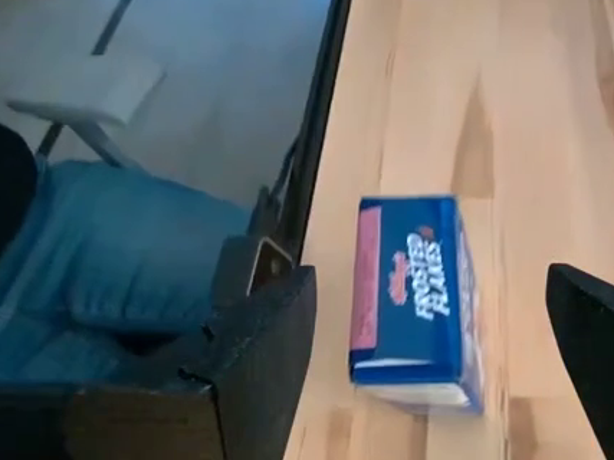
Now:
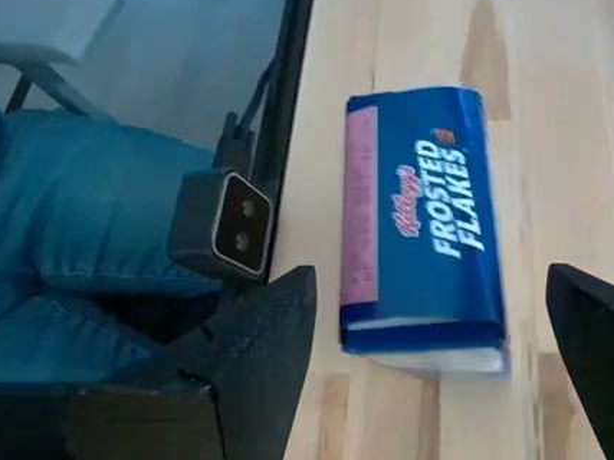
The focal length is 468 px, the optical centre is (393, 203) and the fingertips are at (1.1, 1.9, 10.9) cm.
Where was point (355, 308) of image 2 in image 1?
[361, 352]
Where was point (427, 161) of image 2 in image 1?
[414, 250]
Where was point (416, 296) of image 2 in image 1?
[403, 344]
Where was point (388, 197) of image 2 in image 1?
[386, 275]
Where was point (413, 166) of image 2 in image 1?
[404, 253]
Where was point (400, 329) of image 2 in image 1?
[391, 368]
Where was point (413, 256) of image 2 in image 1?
[401, 317]
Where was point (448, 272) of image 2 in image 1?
[426, 329]
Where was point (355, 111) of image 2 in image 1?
[365, 209]
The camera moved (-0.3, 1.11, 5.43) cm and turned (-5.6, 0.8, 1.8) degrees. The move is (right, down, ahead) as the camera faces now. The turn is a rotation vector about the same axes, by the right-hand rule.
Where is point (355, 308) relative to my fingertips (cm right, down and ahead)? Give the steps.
Match in image 1: (361, 352)
Lens distortion: small
With the camera's turn undone = (361, 352) rotated by (5.6, -0.8, -1.8) degrees = (359, 304)
Parallax in x = 359 - 355 = 4 px, too small to triangulate
Depth by eye ~ 11.1 cm
Right of the camera = (x - centre x) * depth / focal length = (355 - 393) * 11.1 / 468 = -0.9 cm
Down from the camera = (y - centre y) * depth / focal length = (308 - 203) * 11.1 / 468 = 2.5 cm
From the fingertips = (right, down, depth) - fingertips = (-0.9, 2.5, 11.1) - (1.1, 1.9, 10.9) = (-2.0, 0.6, 0.2) cm
Between the fingers? yes
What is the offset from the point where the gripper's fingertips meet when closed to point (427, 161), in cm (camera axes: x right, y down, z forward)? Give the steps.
Match in image 1: (414, 250)
Lens distortion: small
With the camera's turn undone = (414, 250) rotated by (5.6, -0.8, -1.8) degrees = (408, 204)
Parallax in y = 204 - 161 = 43 px
Pixels from centre = 204 - 203 = 1 px
Depth = (focal length * move down - pixels from centre * move ahead) / parallax = (468 * 1.11 - 1 * 5.43) / 43 = (519.48 - 5.43) / 43 = 514.05 / 43 = 12.0 cm
Right of the camera = (x - centre x) * depth / focal length = (427 - 393) * 12.0 / 468 = 0.9 cm
Down from the camera = (y - centre y) * depth / focal length = (161 - 203) * 12.0 / 468 = -1.1 cm
From the fingertips = (right, down, depth) - fingertips = (0.9, -1.1, 12.0) - (1.1, 1.9, 10.9) = (-0.2, -3.0, 1.1) cm
Between the fingers? no
